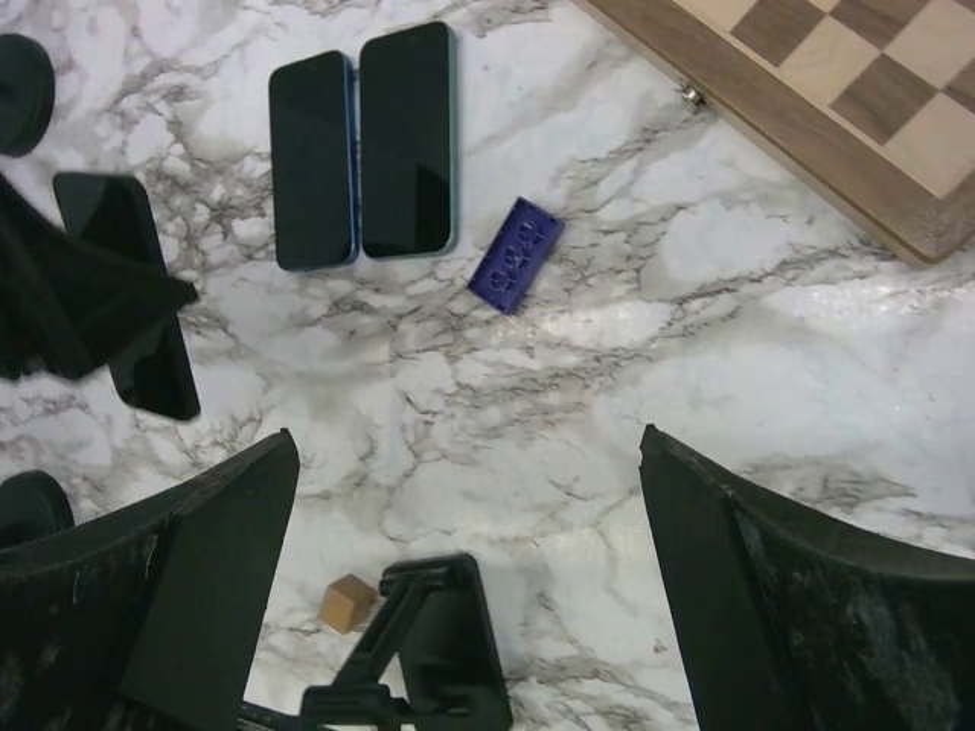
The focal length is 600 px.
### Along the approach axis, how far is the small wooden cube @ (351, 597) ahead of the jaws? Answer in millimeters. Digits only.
58

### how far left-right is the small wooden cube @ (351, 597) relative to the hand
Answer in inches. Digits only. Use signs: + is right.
-3

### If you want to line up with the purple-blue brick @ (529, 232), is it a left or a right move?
right

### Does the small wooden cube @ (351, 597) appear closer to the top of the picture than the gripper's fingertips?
no

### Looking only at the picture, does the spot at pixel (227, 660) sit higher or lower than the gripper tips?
lower

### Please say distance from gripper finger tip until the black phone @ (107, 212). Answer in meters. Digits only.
0.27

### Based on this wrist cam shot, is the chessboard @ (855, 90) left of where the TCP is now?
no

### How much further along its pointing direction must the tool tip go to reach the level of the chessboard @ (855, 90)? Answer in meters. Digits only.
0.19

